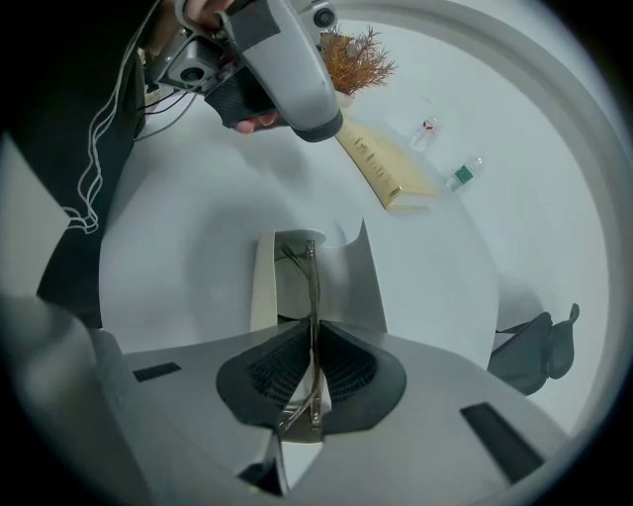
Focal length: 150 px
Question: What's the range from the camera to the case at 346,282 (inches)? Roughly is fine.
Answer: Approx. 6 inches

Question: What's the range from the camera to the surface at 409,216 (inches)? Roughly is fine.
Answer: Approx. 10 inches

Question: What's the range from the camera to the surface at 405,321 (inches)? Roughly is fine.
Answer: Approx. 6 inches

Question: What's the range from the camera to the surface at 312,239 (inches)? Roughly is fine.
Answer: Approx. 6 inches

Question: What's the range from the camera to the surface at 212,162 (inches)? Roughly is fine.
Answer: Approx. 6 inches

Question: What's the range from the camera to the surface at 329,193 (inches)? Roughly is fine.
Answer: Approx. 8 inches

